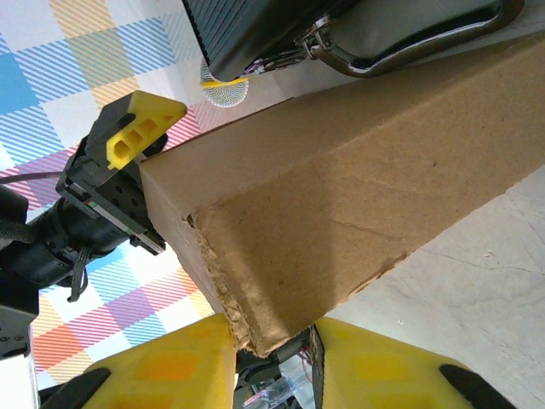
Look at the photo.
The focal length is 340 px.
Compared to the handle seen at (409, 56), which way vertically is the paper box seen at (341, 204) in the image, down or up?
down

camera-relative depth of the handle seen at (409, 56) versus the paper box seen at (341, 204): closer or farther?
farther

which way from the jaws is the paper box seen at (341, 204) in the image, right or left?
right

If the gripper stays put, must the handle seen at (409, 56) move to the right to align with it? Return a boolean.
false

